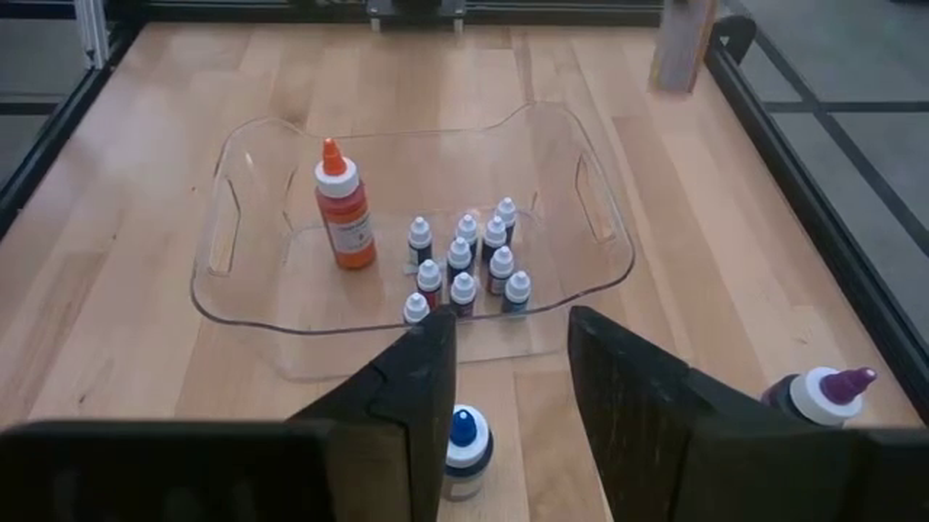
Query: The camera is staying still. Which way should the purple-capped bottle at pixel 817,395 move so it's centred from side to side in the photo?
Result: left
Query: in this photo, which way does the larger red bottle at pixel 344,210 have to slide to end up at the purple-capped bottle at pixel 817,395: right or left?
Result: right
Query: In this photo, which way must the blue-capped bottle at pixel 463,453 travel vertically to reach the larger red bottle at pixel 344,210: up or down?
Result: up
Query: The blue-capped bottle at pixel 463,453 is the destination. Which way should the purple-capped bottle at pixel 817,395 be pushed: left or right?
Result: left
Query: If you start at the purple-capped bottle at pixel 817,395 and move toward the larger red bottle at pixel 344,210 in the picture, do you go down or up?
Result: up
